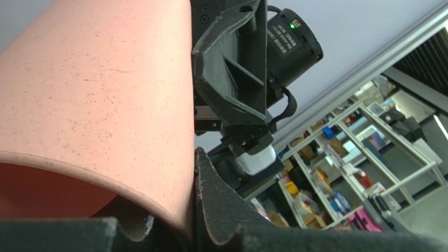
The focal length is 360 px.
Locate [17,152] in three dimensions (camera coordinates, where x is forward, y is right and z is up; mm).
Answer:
(73, -45, -6)

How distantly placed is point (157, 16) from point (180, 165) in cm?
6.8

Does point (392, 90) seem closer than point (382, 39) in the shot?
No

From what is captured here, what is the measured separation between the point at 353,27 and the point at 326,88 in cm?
13.5

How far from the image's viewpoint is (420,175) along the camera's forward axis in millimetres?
4793

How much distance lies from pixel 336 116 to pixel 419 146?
1106 mm

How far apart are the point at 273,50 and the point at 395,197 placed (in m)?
5.021

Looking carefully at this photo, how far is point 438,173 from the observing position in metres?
4.700

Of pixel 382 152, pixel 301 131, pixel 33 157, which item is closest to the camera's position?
pixel 33 157

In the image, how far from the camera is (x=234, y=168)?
1.918 feet

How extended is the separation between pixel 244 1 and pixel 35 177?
0.150 metres

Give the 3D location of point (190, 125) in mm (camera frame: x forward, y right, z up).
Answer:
(121, -12, 0)

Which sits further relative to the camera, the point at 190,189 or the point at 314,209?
the point at 314,209

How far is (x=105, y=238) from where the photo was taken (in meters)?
0.033

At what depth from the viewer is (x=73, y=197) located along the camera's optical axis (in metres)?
0.139

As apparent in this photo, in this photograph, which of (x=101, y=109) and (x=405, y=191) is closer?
(x=101, y=109)

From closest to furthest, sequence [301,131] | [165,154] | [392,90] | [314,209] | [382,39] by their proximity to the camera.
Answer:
[165,154]
[382,39]
[301,131]
[314,209]
[392,90]

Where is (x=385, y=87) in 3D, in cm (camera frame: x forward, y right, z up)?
(556.2, 232.9, 58.1)

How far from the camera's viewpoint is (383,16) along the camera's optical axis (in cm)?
72.9

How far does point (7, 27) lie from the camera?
611 millimetres

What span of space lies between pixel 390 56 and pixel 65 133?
2.567ft

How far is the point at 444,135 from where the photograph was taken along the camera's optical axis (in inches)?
193.56

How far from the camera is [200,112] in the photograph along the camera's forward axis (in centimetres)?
23.5
